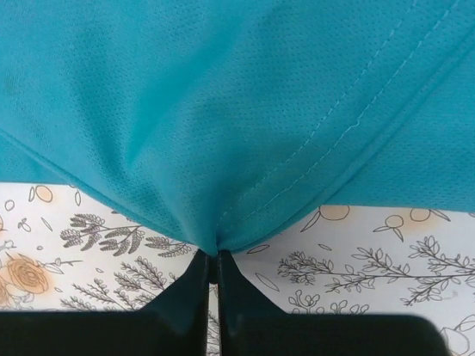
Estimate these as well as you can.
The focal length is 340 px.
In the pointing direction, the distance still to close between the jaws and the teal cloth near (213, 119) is 0.017 m.
